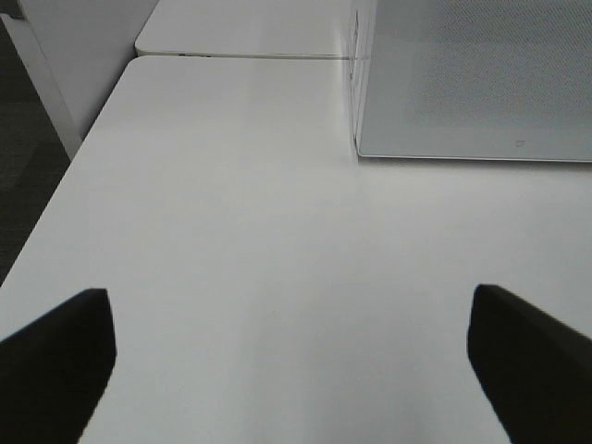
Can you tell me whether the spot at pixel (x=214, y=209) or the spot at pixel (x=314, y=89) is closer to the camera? The spot at pixel (x=214, y=209)
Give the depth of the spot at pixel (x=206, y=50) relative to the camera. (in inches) 27.4 inches
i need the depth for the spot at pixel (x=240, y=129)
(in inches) 22.2 inches
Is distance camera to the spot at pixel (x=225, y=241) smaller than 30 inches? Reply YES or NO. YES
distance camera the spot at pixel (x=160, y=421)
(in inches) 13.2 inches
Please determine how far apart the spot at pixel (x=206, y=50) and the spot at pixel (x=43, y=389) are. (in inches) 26.3 inches
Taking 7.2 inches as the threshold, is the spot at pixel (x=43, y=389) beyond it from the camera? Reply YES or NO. NO
